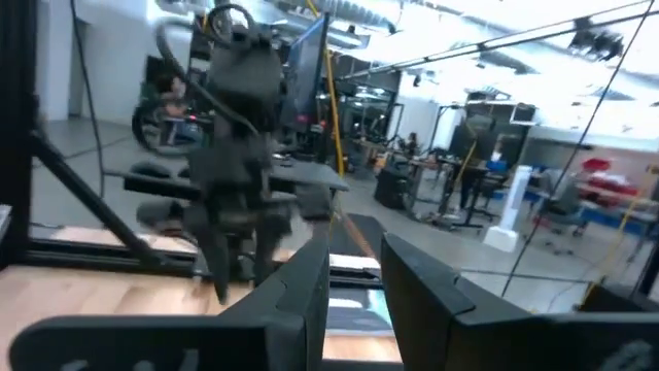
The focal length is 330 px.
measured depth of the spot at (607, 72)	4.62 metres.
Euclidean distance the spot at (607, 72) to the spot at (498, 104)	1.41 metres.
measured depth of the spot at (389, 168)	5.20 metres.
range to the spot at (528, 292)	3.09 metres.
